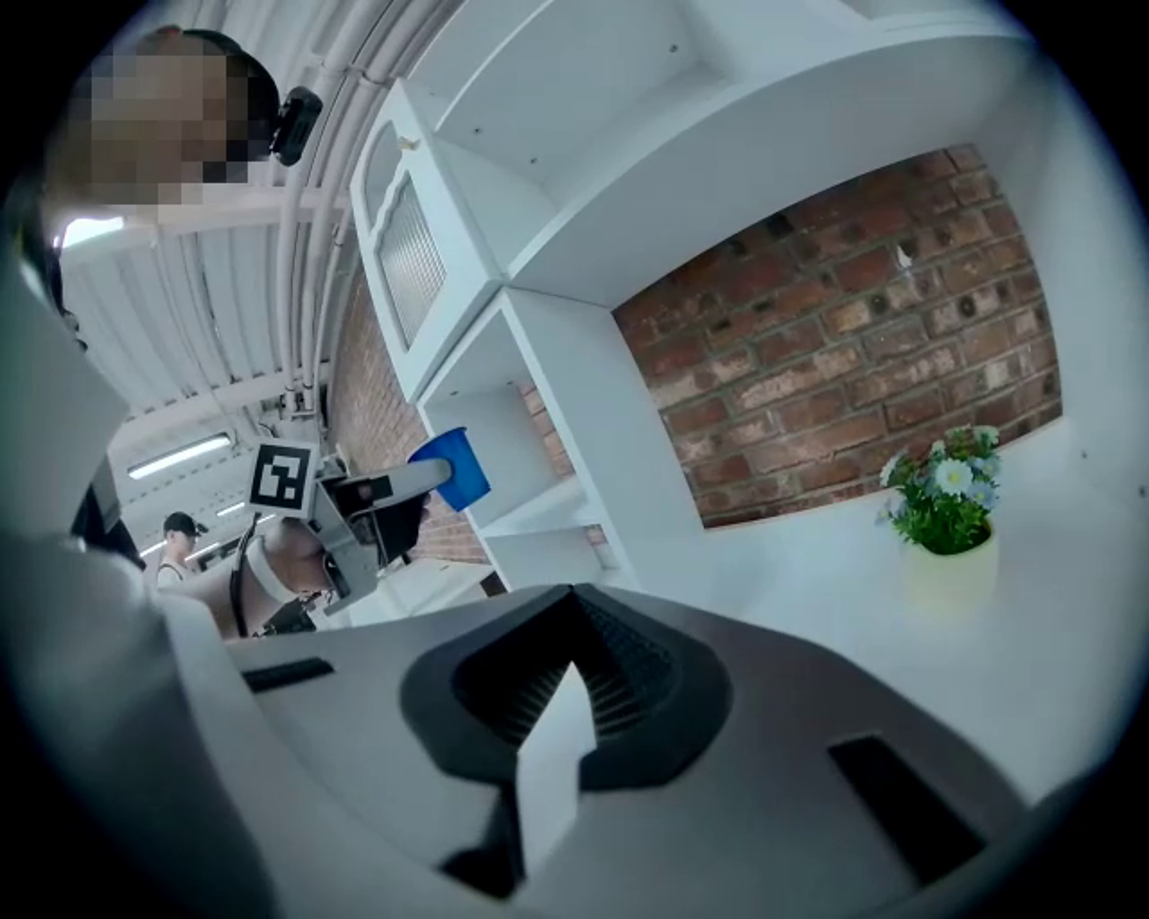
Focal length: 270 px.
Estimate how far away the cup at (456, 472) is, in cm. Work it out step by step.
True size: about 8.0 cm
Endpoints: (432, 438), (476, 501)
Apparent size = sqrt((476 - 432)^2 + (501 - 438)^2) = 77 px
Distance = focal length * true size / apparent size = 270 * 8.0 / 77 = 28.1 cm
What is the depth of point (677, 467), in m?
0.42
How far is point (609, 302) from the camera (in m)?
0.40
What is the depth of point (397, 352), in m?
0.40
